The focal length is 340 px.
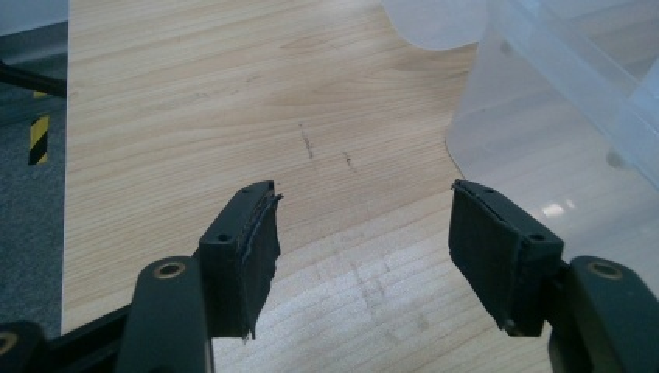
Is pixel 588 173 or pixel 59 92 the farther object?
pixel 59 92

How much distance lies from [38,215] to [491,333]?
1.061m

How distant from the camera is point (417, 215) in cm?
19.1

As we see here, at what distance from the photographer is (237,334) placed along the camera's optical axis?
7.6 centimetres

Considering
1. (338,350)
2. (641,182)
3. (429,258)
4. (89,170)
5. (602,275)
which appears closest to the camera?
(602,275)

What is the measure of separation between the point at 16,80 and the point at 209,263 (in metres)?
1.253

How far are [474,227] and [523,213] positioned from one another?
0.51 inches

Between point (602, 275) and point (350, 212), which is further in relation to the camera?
point (350, 212)

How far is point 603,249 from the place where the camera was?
5.16 inches

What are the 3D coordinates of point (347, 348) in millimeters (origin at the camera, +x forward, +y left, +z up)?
(159, -8, -77)

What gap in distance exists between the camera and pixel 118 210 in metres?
0.198

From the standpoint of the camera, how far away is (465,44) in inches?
9.94

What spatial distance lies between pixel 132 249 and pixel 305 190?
101 mm

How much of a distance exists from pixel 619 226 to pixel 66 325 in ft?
0.805

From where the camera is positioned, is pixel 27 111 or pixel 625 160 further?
pixel 27 111

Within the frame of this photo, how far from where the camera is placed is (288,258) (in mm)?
181

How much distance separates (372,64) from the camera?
0.253 meters

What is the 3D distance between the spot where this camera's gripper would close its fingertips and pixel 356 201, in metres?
0.084

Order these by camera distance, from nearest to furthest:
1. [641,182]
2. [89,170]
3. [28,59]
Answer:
[641,182]
[89,170]
[28,59]

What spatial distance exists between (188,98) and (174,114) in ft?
0.052

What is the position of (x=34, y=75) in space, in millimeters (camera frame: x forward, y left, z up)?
(961, 847, 318)

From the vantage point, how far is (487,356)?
0.507 ft

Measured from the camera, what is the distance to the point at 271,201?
97mm

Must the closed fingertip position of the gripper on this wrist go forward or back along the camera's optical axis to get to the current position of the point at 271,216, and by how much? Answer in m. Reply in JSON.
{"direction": "back", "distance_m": 0.018}

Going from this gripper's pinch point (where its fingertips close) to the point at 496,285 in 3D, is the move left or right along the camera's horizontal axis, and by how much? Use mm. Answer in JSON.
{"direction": "right", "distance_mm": 30}

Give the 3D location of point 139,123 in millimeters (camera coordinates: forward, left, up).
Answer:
(230, 131, 43)

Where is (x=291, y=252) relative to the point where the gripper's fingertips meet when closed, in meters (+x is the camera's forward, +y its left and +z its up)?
(0.069, 0.030, -0.028)
